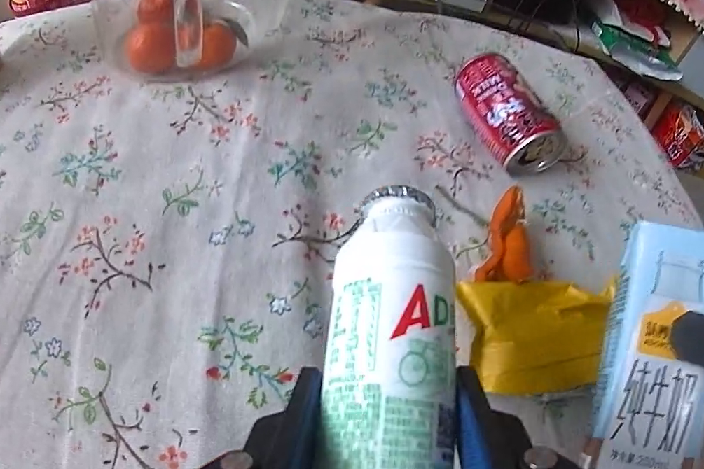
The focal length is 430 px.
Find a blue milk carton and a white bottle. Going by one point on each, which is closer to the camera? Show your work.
Blue milk carton: pixel (661, 351), depth ≈ 13.6 cm
White bottle: pixel (384, 393), depth ≈ 9.7 cm
Comparison: 9.7 < 13.6
Closer: white bottle
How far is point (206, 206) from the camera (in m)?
0.20
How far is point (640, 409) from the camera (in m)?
0.14
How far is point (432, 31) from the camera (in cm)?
36.4
